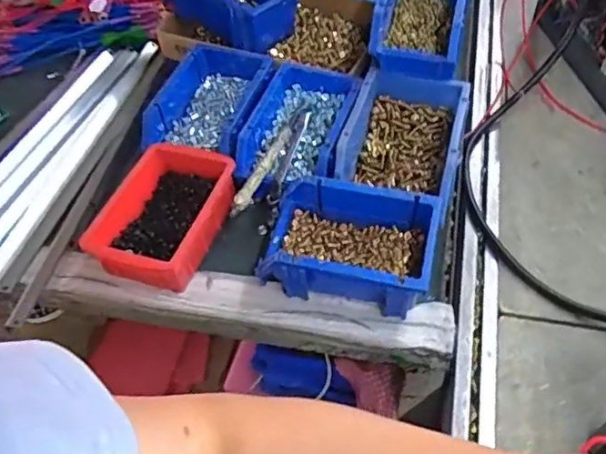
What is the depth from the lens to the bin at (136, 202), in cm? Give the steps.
Edges: (201, 149), (123, 278)
True size across the line of sight ≈ 15.3 cm
Size in pixels = √((201 - 123)² + (278 - 149)²) = 151 px
Focal length ≈ 560 px
Depth = focal length × true size / size in pixels = 560 × 15.3 / 151 = 56.7 cm
